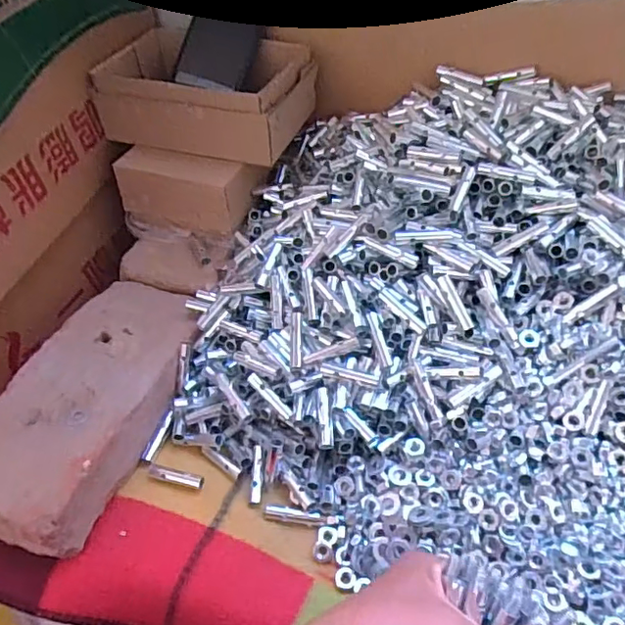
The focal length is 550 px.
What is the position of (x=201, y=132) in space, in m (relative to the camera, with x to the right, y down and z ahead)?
(-0.102, -0.166, 0.506)

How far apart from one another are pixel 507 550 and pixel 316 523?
129mm

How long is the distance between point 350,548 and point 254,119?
0.352 metres

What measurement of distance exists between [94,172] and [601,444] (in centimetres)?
49.7

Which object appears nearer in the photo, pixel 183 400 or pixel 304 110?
pixel 183 400

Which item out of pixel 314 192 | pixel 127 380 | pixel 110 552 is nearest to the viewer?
pixel 110 552

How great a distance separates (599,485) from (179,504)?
291 mm

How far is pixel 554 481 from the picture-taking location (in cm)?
36.4

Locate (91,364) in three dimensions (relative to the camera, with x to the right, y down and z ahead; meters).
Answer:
(-0.179, 0.043, 0.446)

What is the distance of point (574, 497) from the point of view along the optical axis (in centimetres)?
35.7

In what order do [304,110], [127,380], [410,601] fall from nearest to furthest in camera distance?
1. [410,601]
2. [127,380]
3. [304,110]

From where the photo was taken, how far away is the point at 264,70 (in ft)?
1.745

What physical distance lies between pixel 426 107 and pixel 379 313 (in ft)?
0.670

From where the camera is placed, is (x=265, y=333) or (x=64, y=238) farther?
(x=64, y=238)

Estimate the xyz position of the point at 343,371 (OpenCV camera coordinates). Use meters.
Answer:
(0.023, 0.043, 0.401)

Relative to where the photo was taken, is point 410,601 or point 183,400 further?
point 183,400

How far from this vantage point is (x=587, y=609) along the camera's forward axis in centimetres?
32.8

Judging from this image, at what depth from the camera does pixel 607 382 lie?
0.375 metres

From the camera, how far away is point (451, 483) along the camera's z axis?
1.244 feet

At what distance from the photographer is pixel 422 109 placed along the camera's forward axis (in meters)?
0.490

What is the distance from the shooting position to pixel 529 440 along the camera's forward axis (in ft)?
1.239

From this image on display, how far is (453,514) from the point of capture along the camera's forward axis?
1.209 feet

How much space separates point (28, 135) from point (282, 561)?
0.394m
